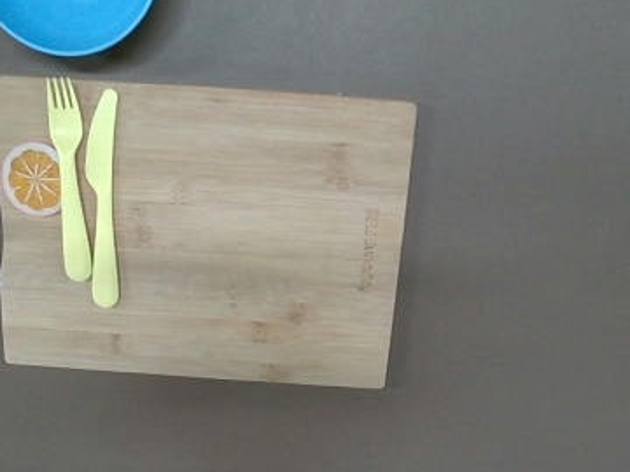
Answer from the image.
Q1. Where along the depth axis is the surface at x=475, y=436, counting from the camera? A rough figure will do.
A1. Estimated at 60 centimetres.

Q2. Find out if the surface at x=307, y=135 is farther than 90 centimetres from the camera
Return a boolean.
A2. False

Q3. I'd like the distance from the camera to the surface at x=128, y=397. A rough figure will do.
A3. About 58 centimetres.

Q4. Work out how far the surface at x=328, y=72 is from the surface at x=433, y=340. A rough figure will do.
A4. That's roughly 24 centimetres.

Q5. how far between the surface at x=583, y=182 and the surface at x=95, y=144
A rough figure will do.
A5. About 39 centimetres.

Q6. Determine the distance from the surface at x=307, y=135 to the surface at x=475, y=436. A rough figure will do.
A6. Roughly 30 centimetres in a straight line.

Q7. Tell me the distance between the camera and the surface at x=95, y=144. A rough figure will do.
A7. It's roughly 53 centimetres from the lens.

